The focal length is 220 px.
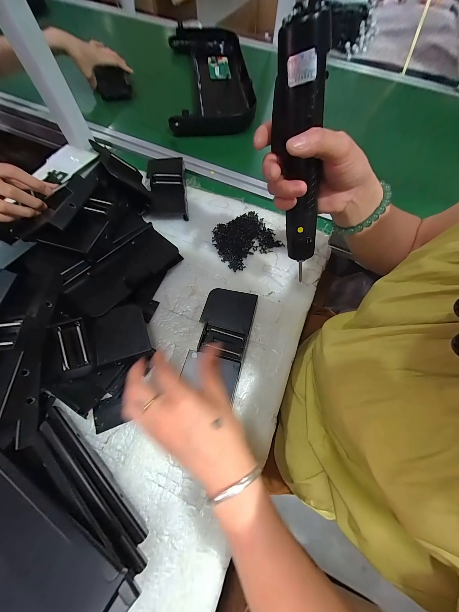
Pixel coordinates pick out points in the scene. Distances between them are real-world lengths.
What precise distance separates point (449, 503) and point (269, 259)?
322mm

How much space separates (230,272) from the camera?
0.364m

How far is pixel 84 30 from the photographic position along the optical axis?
0.790 metres

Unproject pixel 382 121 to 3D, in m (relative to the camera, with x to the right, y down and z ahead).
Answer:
(0.576, -0.692, 0.823)

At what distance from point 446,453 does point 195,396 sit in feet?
0.574

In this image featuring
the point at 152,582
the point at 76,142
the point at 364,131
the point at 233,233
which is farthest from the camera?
the point at 364,131

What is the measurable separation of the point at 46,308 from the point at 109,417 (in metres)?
0.151

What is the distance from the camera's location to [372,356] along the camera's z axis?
7.60 inches

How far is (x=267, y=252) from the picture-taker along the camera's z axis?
38.1cm

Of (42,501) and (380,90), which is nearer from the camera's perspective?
(42,501)

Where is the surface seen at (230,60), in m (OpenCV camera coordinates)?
(0.003, -0.708, 0.633)

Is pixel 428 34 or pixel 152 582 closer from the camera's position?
pixel 152 582

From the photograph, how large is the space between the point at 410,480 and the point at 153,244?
380 millimetres

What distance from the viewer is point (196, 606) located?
8.25 inches

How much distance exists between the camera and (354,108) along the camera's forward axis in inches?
30.07

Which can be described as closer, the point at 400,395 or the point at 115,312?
the point at 400,395

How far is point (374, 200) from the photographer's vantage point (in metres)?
0.253

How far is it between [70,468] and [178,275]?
26.3cm

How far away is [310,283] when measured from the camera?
0.360 m

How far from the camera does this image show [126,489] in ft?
0.800

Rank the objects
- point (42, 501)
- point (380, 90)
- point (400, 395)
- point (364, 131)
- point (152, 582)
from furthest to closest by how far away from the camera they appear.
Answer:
point (364, 131) → point (380, 90) → point (152, 582) → point (42, 501) → point (400, 395)

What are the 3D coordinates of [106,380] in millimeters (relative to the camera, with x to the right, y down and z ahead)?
(-155, 95, 277)

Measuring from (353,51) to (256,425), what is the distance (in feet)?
3.537
